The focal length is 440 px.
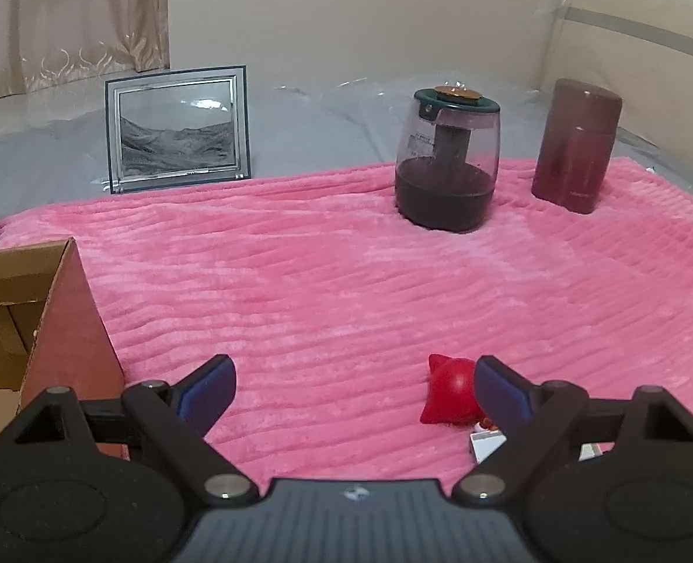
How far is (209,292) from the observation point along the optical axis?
0.377m

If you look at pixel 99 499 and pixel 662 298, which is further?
pixel 662 298

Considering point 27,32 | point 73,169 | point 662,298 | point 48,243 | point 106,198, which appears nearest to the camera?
point 48,243

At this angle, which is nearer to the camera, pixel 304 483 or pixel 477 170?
pixel 304 483

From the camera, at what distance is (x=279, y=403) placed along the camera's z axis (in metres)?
0.291

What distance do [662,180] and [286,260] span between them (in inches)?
30.97

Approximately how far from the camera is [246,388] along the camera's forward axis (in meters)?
0.296

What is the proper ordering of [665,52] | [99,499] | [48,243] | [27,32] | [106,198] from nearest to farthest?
[99,499] → [48,243] → [106,198] → [665,52] → [27,32]

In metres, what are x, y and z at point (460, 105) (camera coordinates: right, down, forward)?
(0.125, -0.192, 0.441)

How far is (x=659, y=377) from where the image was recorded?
31.3 cm

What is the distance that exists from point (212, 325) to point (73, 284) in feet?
0.447

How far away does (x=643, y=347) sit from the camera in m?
0.344

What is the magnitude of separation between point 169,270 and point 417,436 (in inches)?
10.65

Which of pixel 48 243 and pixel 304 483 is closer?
pixel 304 483

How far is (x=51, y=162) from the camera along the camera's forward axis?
654 mm

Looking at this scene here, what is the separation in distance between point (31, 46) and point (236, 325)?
5.980 ft

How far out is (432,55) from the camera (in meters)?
1.163

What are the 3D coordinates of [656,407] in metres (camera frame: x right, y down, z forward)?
(0.070, 0.030, 0.078)

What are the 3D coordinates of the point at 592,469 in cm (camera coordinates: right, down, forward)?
(4.1, 3.2, 6.0)

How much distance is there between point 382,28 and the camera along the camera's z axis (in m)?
1.076

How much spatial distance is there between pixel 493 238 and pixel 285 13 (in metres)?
0.873

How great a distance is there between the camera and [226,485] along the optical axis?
0.063m

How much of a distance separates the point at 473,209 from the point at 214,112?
1.263 ft
